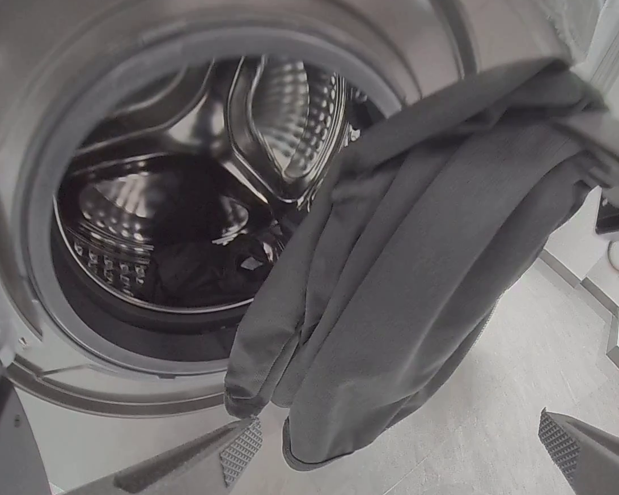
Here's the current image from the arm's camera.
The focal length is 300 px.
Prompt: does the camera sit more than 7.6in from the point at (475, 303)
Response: no

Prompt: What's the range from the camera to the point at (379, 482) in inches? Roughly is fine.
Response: Somewhere near 18in.

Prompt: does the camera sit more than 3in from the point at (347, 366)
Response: yes

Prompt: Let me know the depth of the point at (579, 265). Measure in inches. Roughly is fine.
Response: That's 62in.

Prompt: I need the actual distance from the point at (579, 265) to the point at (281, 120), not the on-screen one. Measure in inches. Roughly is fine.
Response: roughly 91in

